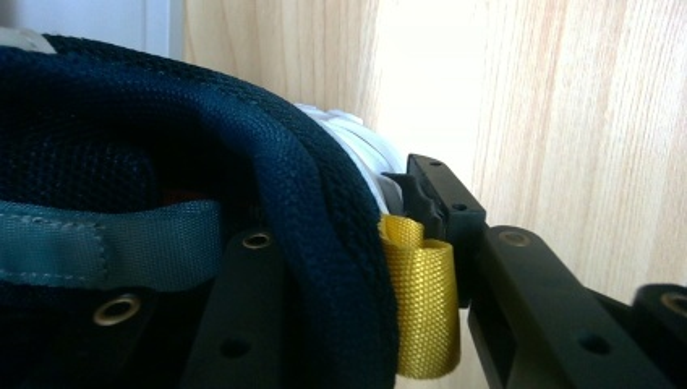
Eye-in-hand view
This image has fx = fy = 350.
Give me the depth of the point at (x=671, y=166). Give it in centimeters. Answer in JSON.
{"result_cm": 16.7}

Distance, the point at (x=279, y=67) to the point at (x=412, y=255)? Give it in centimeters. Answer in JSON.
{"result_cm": 11.2}

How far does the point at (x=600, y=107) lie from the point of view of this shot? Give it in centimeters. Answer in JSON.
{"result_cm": 16.2}

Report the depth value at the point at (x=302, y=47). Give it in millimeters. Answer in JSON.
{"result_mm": 151}

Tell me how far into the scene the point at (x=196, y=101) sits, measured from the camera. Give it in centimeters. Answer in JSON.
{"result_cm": 8.5}

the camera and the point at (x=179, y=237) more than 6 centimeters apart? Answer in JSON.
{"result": true}

